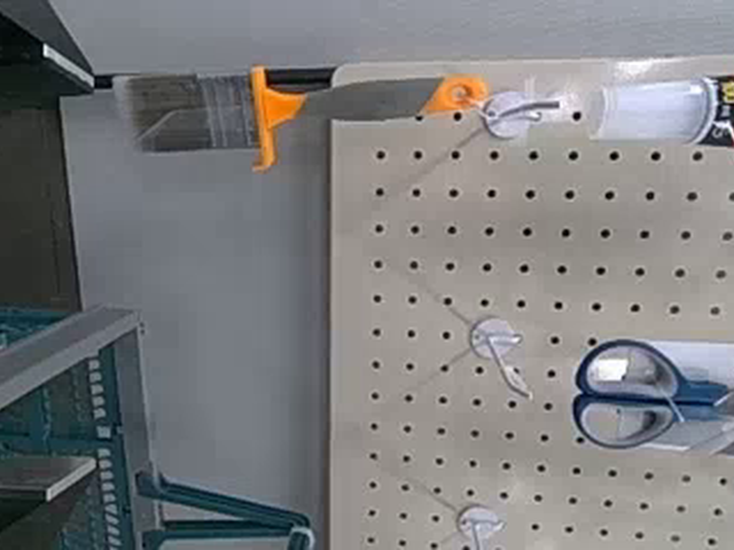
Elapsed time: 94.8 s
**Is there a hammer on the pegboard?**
No, there is no hammer visible on the pegboard.

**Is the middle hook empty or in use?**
The middle hook is empty.

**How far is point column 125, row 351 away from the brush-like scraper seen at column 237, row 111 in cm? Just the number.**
17.2

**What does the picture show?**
A beige pegboard with white hooks, blue-handled scissors, a white tube-like item and an orange-and-grey brush, with teal crate-like objects at the lower left.

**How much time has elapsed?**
The elapsed time is 94.8 s.

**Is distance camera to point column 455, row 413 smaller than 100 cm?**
Yes.

